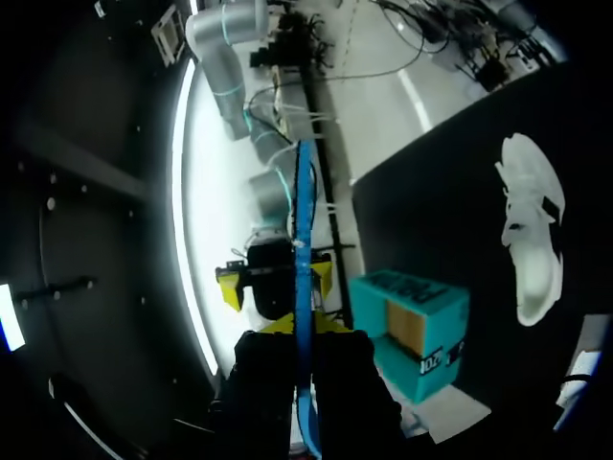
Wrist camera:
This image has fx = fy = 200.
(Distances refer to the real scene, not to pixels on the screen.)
From the point at (167, 193) to the point at (439, 106) it is 3.26 metres.
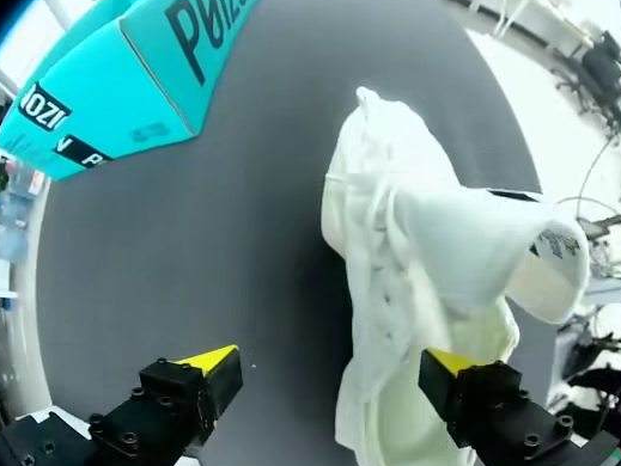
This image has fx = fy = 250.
From the point at (198, 378) to the point at (498, 74) it is 0.49 metres.
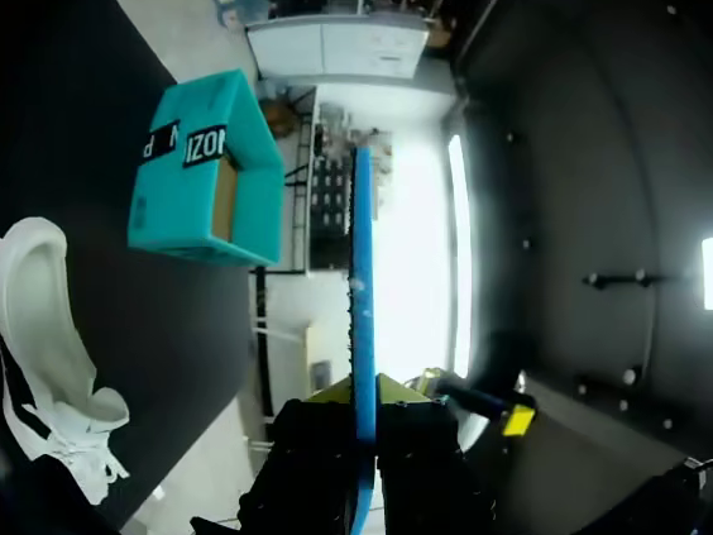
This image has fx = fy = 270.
From the point at (363, 110) to the point at (302, 110) it is 0.82 metres.
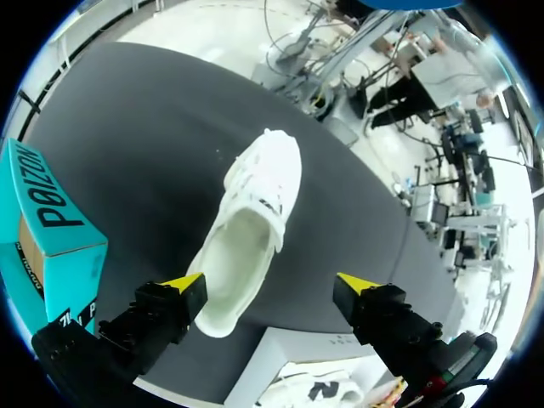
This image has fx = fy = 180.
From the point at (290, 261) to the point at (135, 277) it is 0.27 metres.
